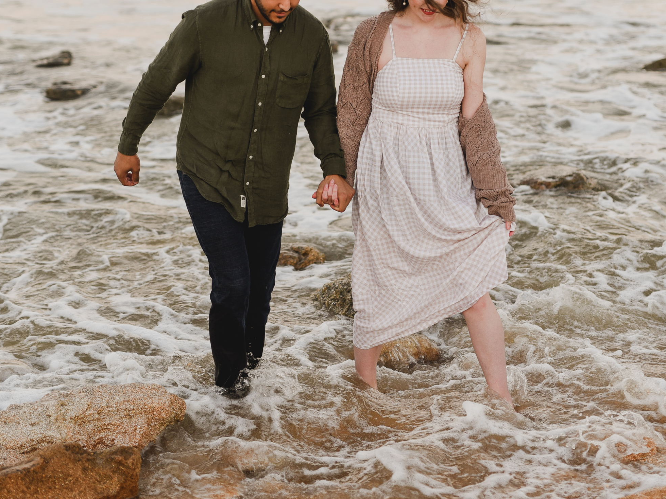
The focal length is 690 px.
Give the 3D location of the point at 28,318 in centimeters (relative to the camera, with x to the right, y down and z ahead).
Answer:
(-201, 46, 456)

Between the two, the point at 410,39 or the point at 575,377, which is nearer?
the point at 410,39

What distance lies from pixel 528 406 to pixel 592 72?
10.3 m

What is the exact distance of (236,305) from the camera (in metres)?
3.13

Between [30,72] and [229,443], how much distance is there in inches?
471

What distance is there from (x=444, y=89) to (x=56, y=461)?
215 cm

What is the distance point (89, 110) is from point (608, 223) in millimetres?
7826

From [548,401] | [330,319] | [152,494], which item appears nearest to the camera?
[152,494]

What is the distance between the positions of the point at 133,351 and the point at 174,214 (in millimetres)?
2680

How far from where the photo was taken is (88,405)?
302cm

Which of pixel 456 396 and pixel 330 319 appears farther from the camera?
pixel 330 319

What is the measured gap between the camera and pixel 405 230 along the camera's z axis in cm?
313

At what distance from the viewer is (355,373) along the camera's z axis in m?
3.74

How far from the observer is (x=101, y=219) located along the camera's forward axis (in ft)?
21.5

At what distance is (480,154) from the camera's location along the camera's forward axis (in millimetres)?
3069

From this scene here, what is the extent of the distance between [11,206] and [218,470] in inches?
192

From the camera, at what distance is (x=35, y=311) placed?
4680mm

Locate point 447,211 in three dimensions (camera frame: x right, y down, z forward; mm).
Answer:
(508, -168, 3056)

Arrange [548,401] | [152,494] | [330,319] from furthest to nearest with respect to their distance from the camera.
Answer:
[330,319]
[548,401]
[152,494]

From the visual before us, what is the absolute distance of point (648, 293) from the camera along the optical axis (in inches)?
189

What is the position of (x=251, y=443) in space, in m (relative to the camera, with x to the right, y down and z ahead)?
(-0.36, 0.87, 3.09)

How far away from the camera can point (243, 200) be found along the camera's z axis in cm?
306

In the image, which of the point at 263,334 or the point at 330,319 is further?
the point at 330,319
